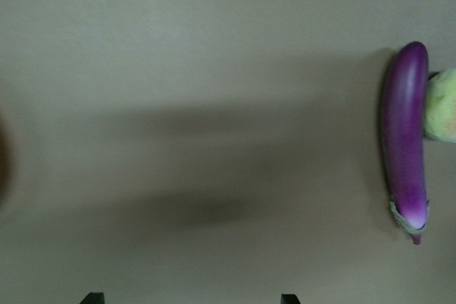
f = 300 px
Would tapping the eggplant from the right move it closer to the middle of the image? Yes
Would the peach survive a crop that discards everything to the left of the gripper? Yes
Suppose the image is cut in two down the middle and only the right piece is saved. Is the eggplant in the saved piece? Yes
